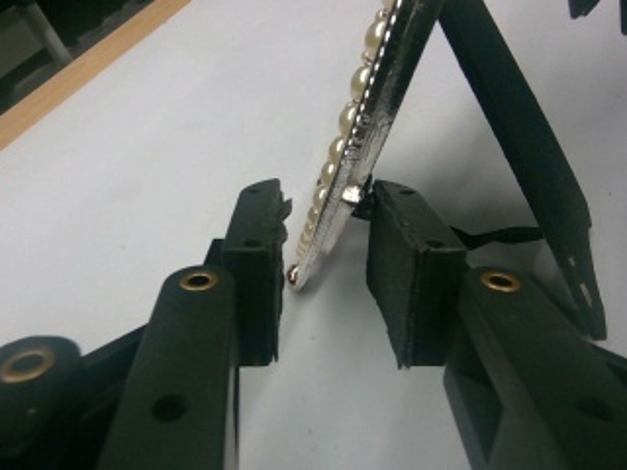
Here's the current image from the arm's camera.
Question: distance camera the surface at (192, 298)
Use cm.
Answer: 7

Question: distance camera the surface at (269, 226)
Use cm.
Answer: 9

Question: distance camera the surface at (557, 253)
Use cm.
Answer: 13

Question: distance camera the surface at (218, 122)
Use cm.
Answer: 28

Question: distance camera the surface at (420, 320)
Use cm.
Answer: 8

Question: distance camera the surface at (314, 124)
Use cm.
Answer: 26

